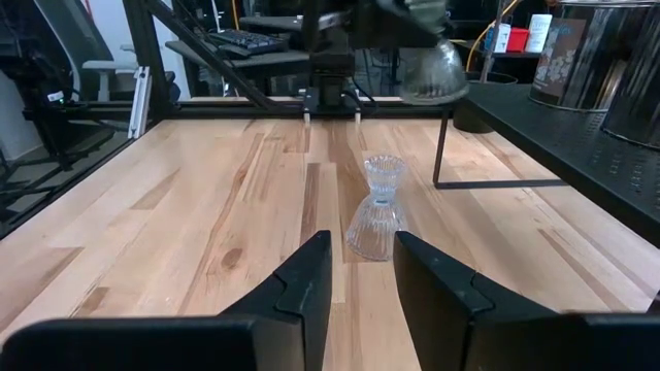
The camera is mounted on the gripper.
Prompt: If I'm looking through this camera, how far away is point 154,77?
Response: about 0.686 metres

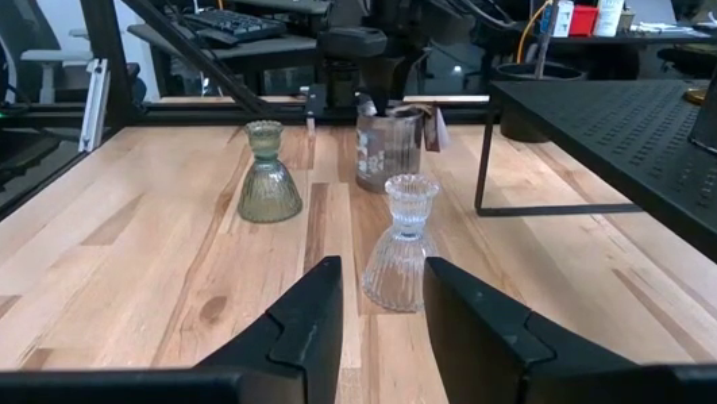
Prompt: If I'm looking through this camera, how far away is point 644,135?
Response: about 0.291 metres

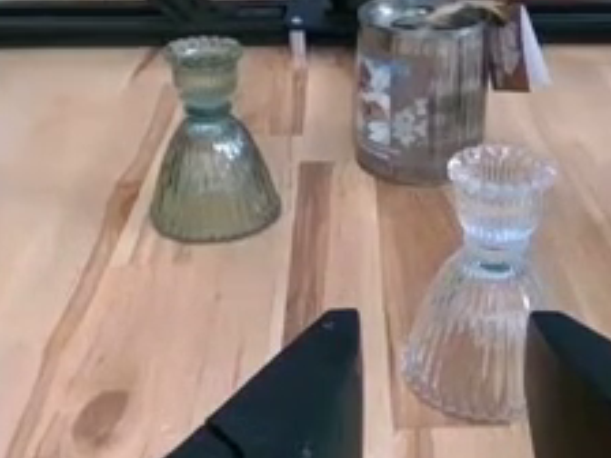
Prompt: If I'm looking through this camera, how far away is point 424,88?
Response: about 0.480 metres

